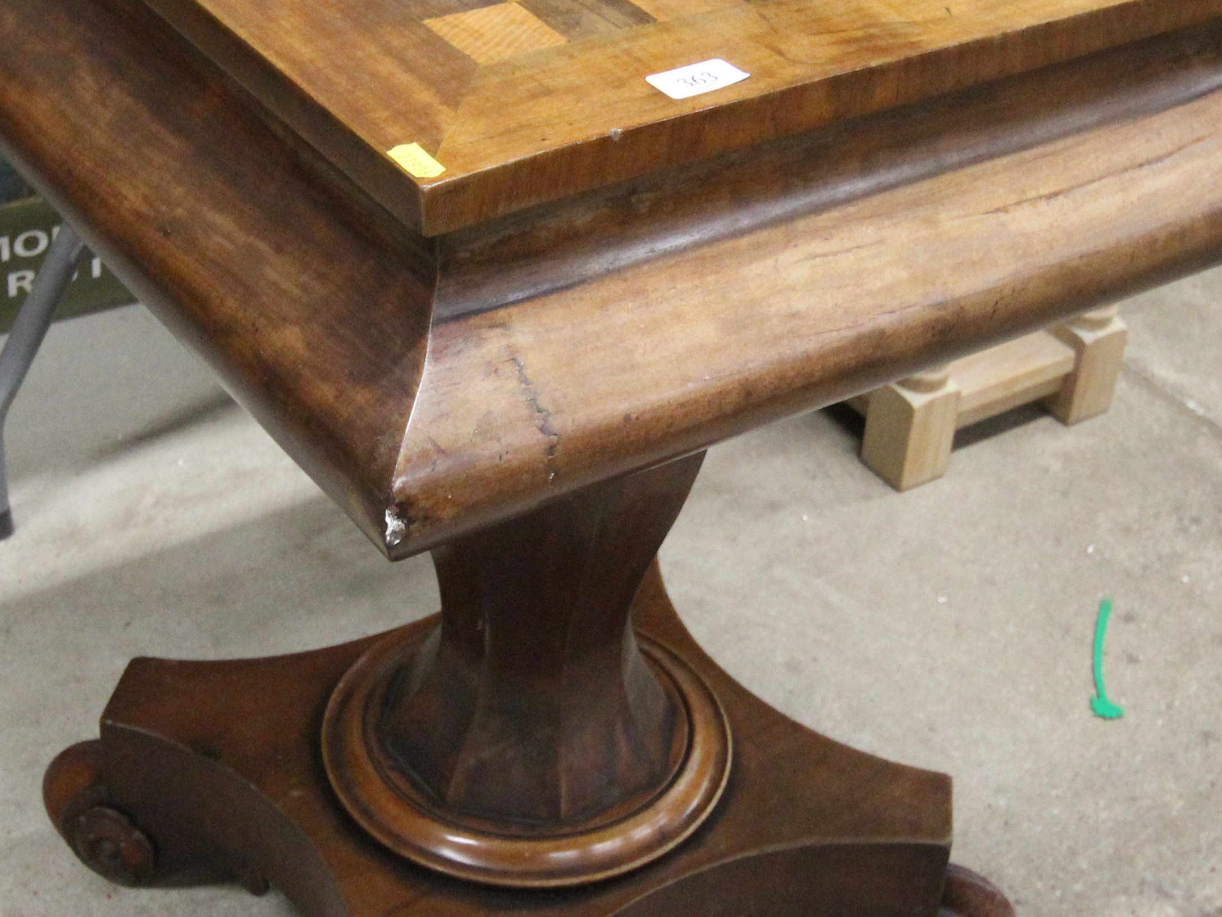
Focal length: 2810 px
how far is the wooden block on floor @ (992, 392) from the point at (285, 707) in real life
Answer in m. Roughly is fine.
0.7
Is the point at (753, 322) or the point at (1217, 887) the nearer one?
point at (753, 322)
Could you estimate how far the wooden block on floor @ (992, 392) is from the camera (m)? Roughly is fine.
2.1
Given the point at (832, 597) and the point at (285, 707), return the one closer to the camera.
point at (285, 707)
